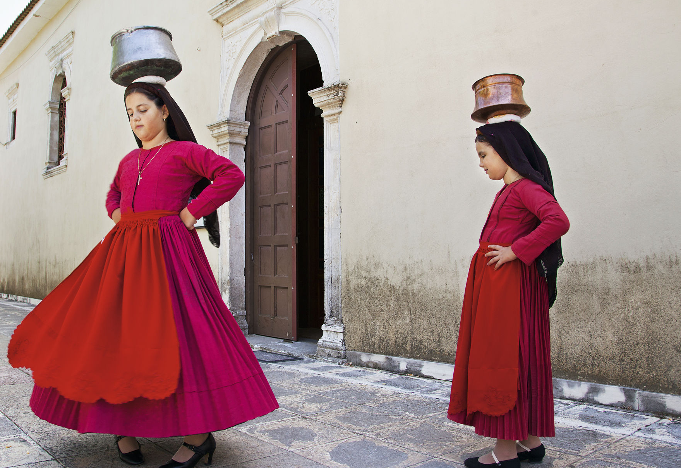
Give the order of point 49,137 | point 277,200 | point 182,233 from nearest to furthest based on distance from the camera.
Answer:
1. point 182,233
2. point 277,200
3. point 49,137

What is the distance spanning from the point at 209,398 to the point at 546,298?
4.54ft

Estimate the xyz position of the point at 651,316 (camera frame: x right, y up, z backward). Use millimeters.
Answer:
(1733, -459, -3029)

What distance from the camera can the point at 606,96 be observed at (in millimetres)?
3254

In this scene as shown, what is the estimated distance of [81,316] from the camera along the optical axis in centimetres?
207

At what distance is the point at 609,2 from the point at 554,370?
2.27m

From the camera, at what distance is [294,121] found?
18.8ft

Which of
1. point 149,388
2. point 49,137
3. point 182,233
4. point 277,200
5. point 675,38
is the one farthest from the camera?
point 49,137

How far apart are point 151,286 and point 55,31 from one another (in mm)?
11911

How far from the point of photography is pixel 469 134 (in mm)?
3925

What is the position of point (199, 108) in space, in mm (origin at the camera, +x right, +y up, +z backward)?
(-1731, 1547, -6693)

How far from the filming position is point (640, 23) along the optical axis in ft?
10.3

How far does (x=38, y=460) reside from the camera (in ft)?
7.16

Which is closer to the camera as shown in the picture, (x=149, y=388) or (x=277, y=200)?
(x=149, y=388)

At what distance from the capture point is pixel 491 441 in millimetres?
2553

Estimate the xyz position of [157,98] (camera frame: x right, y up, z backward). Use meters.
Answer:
(-0.78, 0.57, -2.31)

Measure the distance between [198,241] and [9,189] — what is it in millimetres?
13670

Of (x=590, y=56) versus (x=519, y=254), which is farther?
(x=590, y=56)

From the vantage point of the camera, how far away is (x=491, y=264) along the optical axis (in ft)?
7.20

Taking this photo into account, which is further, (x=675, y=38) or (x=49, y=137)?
(x=49, y=137)

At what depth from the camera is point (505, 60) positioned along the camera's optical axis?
12.3 feet

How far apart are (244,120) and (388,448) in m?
4.67

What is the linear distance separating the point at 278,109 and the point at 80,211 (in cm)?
545
